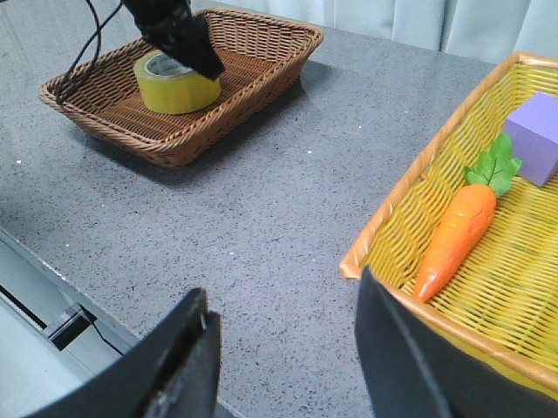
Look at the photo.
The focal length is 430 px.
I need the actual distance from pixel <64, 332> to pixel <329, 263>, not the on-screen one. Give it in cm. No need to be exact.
approx. 43 centimetres
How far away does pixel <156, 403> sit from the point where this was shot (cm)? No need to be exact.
approx. 7 centimetres
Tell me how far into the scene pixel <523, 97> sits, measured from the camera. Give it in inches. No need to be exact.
approx. 20 inches
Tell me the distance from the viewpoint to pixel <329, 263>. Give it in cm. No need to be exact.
approx. 40 centimetres
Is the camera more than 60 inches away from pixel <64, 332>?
no
